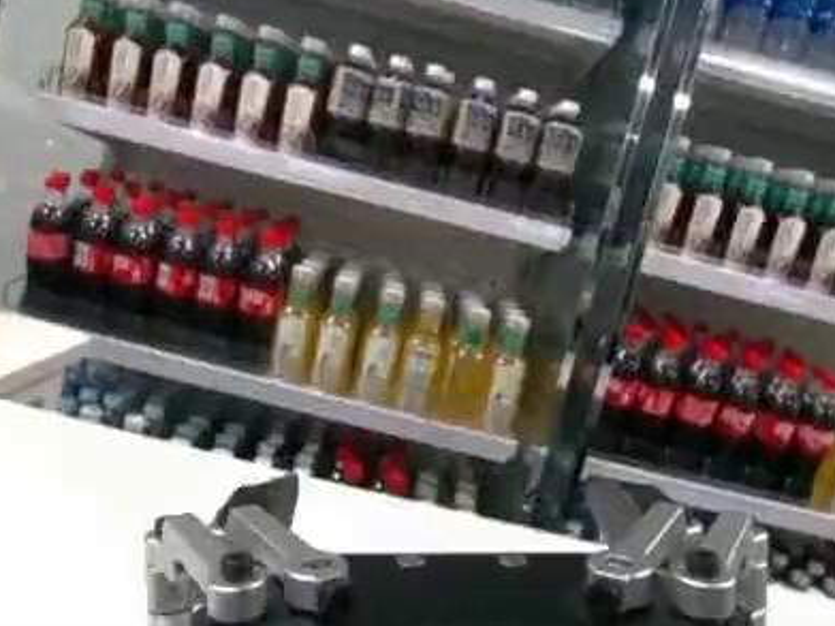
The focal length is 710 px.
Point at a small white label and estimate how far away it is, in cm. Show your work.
Position in the image: (169, 60)
Edge pixels: (160, 113), (170, 50)
Size in the image = sqrt((170 - 160)**2 + (113 - 50)**2) = 64 px
Actual size ~ 10.1 cm
Depth = focal length * actual size / size in the image = 710 * 10.1 / 64 = 112.0 cm
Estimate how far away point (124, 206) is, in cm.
117.6
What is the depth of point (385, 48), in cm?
140.1
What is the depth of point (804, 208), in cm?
119.3
